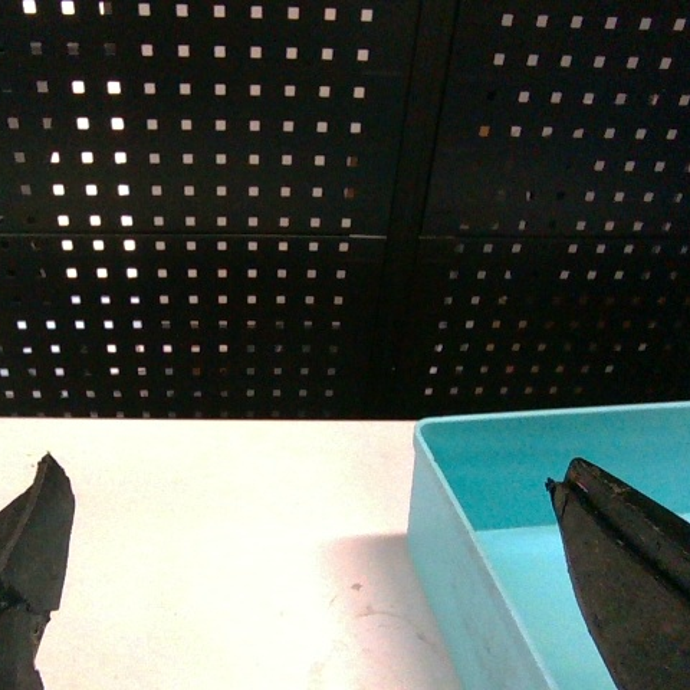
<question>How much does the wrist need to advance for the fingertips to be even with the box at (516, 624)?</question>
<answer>73 millimeters</answer>
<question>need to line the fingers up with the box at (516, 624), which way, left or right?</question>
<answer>Right</answer>
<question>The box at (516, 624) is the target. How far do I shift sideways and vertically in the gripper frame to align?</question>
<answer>94 millimeters right / 144 millimeters down</answer>
